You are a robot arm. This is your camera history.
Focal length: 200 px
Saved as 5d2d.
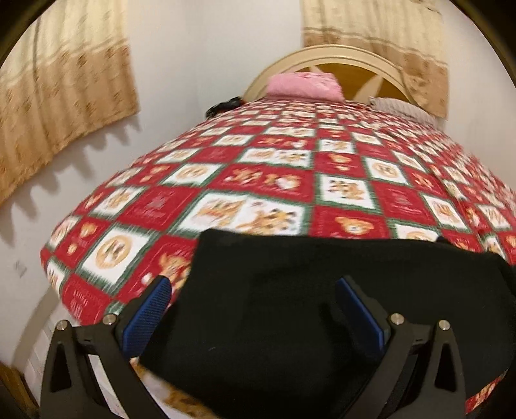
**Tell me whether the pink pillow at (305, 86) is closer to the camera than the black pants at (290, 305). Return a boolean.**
false

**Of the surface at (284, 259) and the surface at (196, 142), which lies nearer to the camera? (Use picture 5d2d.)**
the surface at (284, 259)

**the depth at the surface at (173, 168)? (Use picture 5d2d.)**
35.4 cm

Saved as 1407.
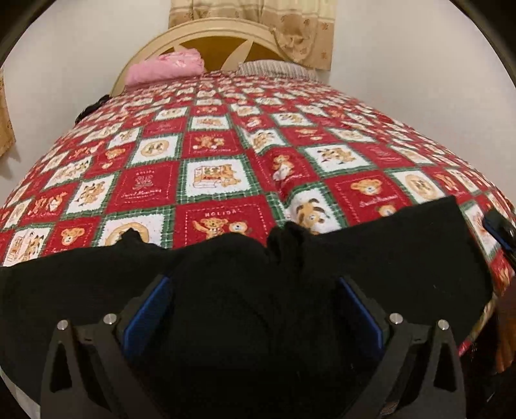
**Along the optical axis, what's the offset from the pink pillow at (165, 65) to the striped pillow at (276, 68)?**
20.9 cm

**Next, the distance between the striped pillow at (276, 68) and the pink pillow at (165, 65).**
80.0 cm

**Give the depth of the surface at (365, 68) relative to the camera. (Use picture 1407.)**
134.1 cm

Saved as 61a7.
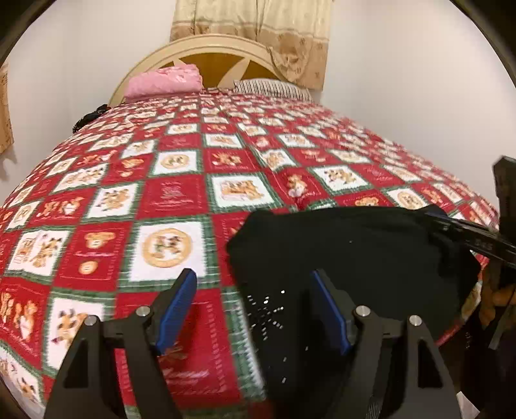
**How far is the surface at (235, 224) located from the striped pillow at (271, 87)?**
148.6 cm

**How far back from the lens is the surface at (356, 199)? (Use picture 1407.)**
18.4 cm

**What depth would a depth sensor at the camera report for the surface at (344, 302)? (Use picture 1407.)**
10.5 cm

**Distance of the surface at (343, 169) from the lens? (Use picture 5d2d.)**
30.4 cm

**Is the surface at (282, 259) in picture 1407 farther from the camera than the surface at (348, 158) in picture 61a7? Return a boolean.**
false

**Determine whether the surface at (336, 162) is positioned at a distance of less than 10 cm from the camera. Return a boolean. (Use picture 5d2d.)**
false

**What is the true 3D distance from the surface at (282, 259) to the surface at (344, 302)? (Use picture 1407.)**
5.3 cm

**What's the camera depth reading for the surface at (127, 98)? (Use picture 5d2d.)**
90.9 cm

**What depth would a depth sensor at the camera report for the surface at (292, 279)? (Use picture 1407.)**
12.8 cm

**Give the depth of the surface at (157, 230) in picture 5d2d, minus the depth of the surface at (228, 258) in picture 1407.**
9.5 cm

